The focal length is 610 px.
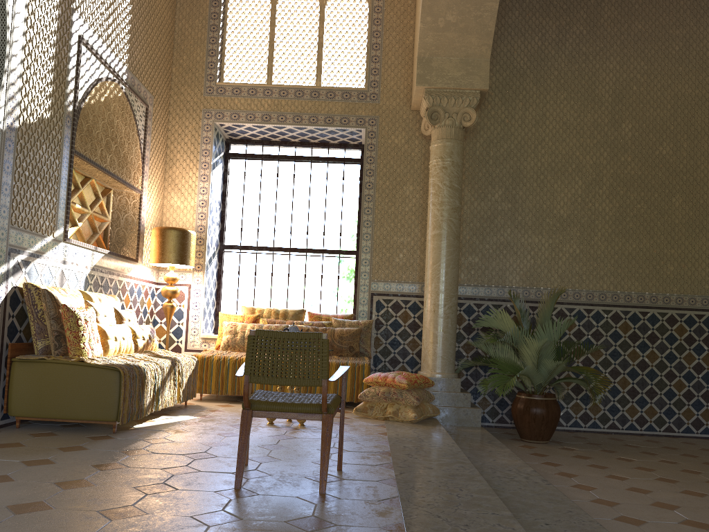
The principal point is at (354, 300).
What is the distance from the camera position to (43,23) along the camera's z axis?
7046 mm

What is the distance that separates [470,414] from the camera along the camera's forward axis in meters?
9.73

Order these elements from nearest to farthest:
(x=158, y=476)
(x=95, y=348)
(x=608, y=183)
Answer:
(x=158, y=476) < (x=95, y=348) < (x=608, y=183)

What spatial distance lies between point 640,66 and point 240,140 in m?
7.70

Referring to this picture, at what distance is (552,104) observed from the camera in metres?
11.3

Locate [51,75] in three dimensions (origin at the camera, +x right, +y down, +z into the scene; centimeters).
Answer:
(-359, -266, 726)

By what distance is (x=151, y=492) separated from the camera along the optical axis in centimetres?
441

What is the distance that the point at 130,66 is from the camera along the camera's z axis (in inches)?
375

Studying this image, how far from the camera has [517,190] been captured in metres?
11.2

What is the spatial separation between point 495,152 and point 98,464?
28.6ft

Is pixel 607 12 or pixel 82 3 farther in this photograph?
pixel 607 12

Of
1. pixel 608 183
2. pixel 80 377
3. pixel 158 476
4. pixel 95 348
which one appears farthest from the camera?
pixel 608 183

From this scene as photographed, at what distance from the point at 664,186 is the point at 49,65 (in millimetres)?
10042

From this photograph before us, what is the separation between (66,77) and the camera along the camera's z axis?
7612 mm

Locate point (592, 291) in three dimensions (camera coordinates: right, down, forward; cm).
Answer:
(429, -15, 1106)

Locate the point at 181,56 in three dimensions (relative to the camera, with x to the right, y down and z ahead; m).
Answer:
(-3.23, -4.56, 11.46)

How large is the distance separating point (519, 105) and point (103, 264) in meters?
7.72

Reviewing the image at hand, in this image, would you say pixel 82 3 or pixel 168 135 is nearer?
pixel 82 3

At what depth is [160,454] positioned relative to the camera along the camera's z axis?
5713 mm

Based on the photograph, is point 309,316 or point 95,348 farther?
point 309,316

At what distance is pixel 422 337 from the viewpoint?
10.4 metres

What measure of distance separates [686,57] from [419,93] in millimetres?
5120

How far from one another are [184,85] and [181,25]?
1.16m
